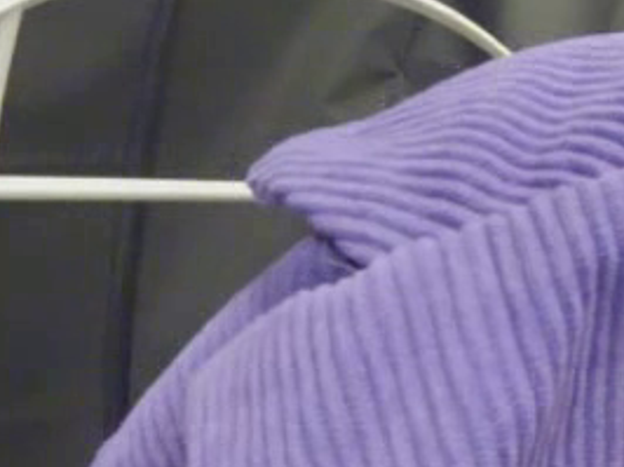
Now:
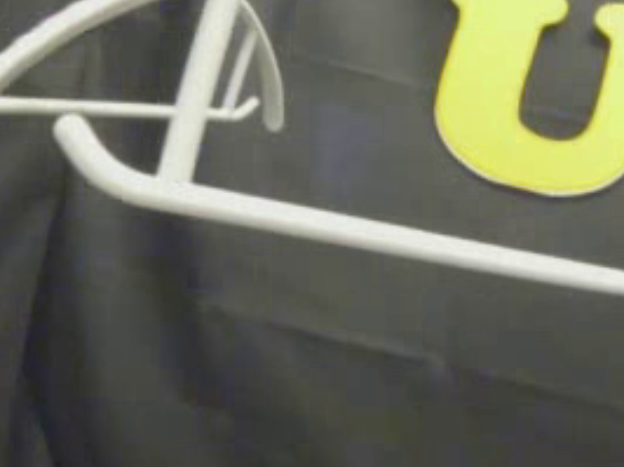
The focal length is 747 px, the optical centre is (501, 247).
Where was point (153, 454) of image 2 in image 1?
out of view
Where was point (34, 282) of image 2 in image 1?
hidden
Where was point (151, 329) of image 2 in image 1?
hidden
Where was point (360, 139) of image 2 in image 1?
out of view
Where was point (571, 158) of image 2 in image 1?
out of view
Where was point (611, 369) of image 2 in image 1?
out of view
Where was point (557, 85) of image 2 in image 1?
out of view
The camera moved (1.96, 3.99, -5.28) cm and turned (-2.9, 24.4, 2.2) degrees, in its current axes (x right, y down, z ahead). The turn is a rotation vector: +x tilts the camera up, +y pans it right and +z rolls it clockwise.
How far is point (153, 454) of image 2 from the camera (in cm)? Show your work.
In image 1: out of view, so can't triangulate
Depth by eye ≈ 90.3 cm
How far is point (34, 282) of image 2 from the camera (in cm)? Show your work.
In image 1: hidden, so can't triangulate
Depth by eye ≈ 88.6 cm
